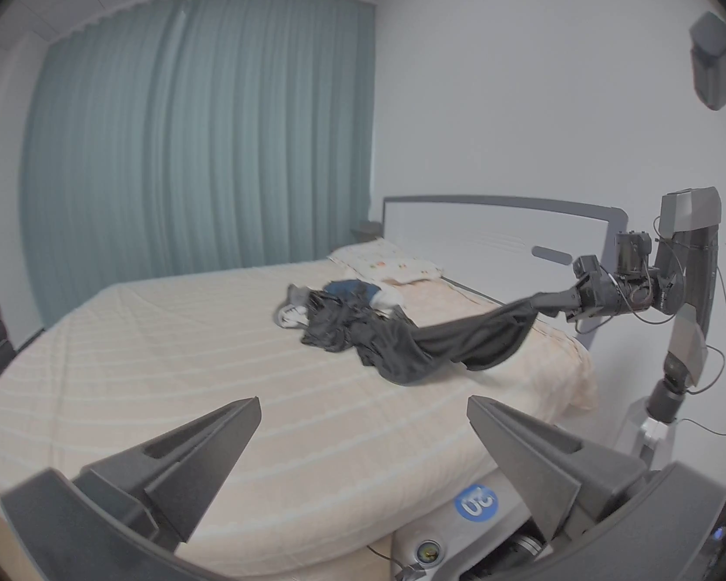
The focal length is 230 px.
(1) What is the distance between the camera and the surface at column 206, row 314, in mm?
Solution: about 762 millimeters
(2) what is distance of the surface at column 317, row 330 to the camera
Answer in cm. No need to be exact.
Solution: about 62 centimeters
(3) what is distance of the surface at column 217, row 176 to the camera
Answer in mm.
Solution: about 1372 millimeters
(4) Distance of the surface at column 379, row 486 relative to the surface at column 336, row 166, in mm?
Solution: about 1989 millimeters
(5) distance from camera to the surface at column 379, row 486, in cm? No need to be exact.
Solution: about 28 centimeters
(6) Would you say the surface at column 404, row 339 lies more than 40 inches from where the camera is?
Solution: nope
